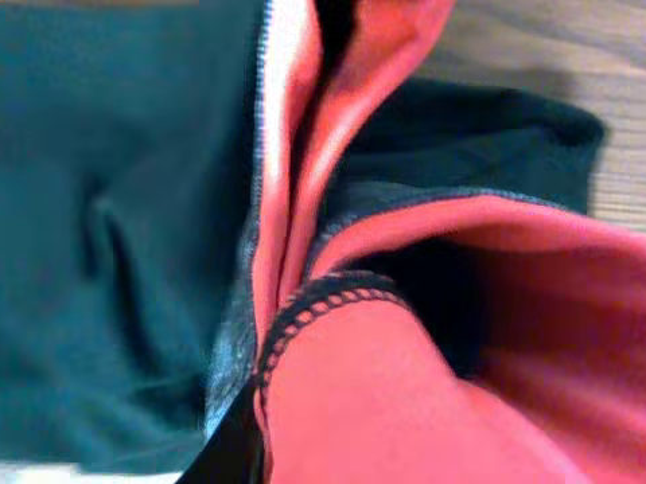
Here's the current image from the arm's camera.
[INFO] real distance the spot at x=559, y=58 to the spot at x=61, y=101: 20.3 cm
[INFO] depth reading for the spot at x=541, y=112: 17.2 cm
[INFO] the spot at x=559, y=58 depth from viewpoint: 17.0 cm
[INFO] the spot at x=170, y=383 depth: 17.6 cm
[INFO] the spot at x=105, y=254 range from camera: 17.7 cm
[INFO] estimated depth of the spot at x=189, y=136: 17.3 cm
[INFO] measured depth of the spot at x=470, y=42: 17.0 cm
